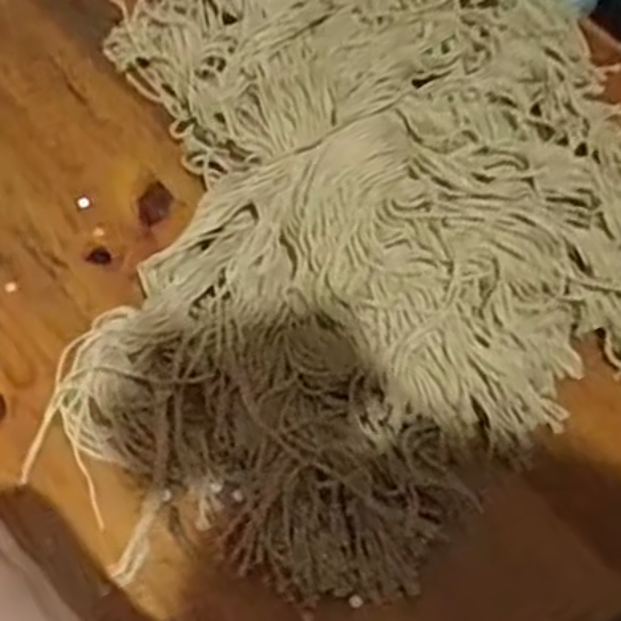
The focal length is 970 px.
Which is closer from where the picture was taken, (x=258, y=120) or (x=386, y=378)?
(x=386, y=378)

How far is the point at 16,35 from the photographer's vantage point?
0.535 m

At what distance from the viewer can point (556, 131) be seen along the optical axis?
0.520m

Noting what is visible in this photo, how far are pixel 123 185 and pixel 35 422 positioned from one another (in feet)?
0.451

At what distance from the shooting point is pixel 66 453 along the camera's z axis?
0.396 meters

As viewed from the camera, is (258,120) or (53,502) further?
(258,120)

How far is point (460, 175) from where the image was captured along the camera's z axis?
44.2 centimetres

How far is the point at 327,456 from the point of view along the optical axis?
387mm

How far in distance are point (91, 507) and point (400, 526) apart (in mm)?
125

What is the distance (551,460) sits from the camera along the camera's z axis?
42.6cm

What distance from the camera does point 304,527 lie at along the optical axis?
0.379 metres

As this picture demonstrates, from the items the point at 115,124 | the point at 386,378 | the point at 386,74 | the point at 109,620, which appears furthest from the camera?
the point at 115,124

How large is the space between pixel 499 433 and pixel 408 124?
5.61 inches

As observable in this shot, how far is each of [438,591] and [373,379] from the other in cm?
8.8

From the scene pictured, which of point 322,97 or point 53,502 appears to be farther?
point 322,97

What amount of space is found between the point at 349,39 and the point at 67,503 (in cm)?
26.7

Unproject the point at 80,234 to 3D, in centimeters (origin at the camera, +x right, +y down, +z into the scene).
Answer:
(-11.0, -3.6, 46.3)

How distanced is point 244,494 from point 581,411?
0.520 ft

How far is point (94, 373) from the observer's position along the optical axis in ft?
1.343

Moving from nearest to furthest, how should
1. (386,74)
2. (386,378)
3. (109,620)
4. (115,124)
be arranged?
1. (109,620)
2. (386,378)
3. (386,74)
4. (115,124)

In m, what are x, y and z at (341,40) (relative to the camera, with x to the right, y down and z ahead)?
(0.015, -0.133, 0.497)

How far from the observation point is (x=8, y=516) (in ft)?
1.245

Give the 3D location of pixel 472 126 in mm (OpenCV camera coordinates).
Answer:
(73, -83, 459)
